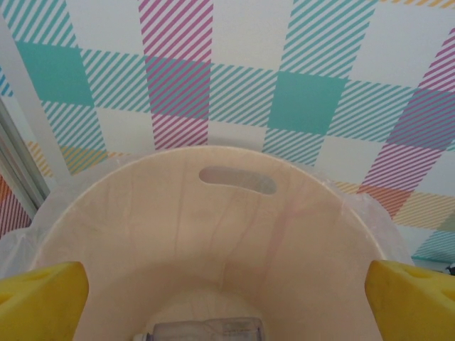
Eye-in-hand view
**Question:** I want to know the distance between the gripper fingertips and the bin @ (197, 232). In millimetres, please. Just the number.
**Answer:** 291

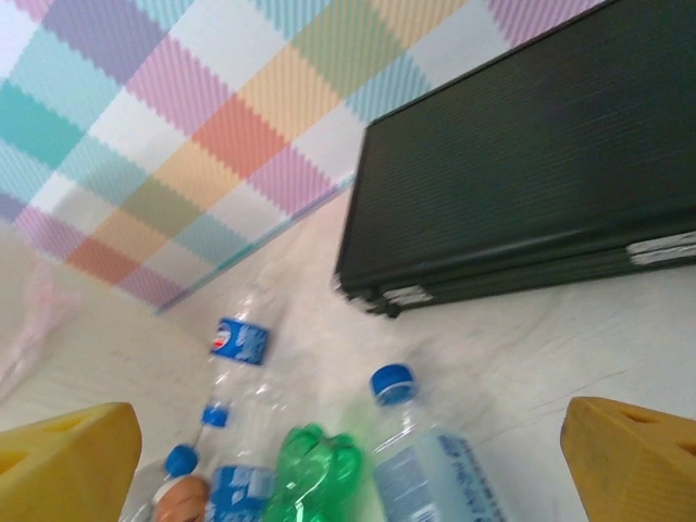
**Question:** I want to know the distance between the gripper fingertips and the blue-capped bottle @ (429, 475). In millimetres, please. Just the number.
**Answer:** 172

